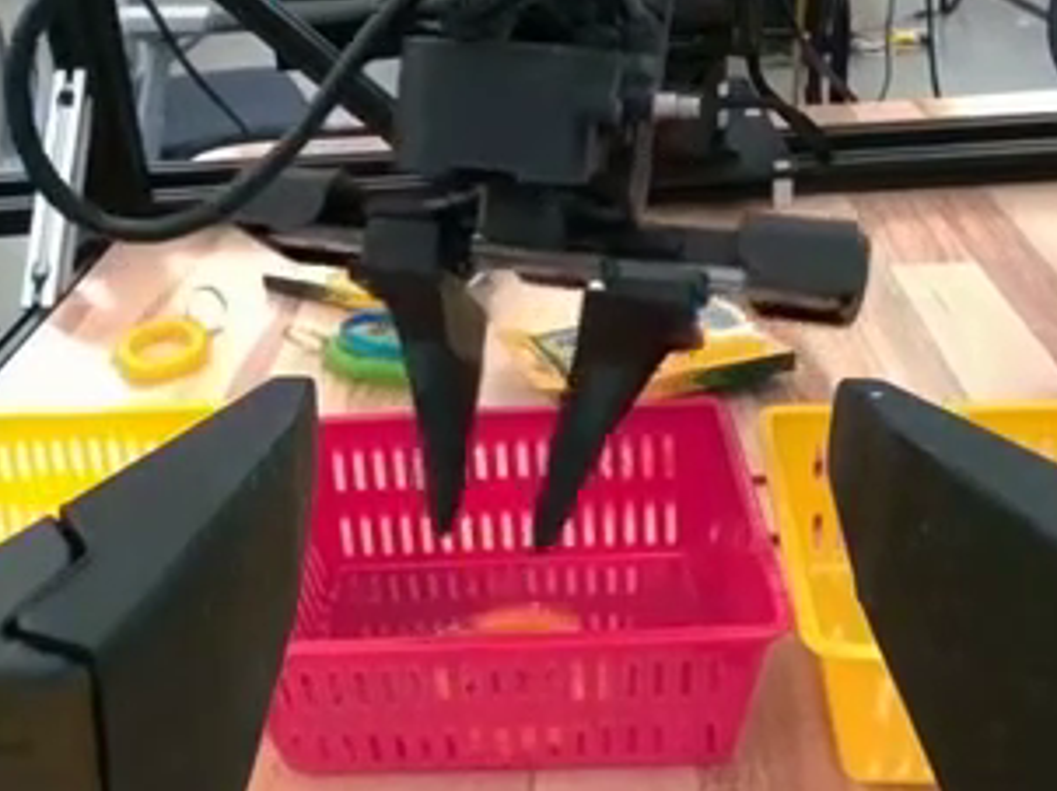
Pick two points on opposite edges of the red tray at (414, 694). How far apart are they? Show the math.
Physical size ≈ 11.2 cm
Edge pixels: (522, 410), (530, 764)
Size in pixels = √((530 - 522)² + (764 - 410)²) = 354 px
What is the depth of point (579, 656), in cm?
28.6
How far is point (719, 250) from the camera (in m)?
0.308
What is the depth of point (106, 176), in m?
0.713
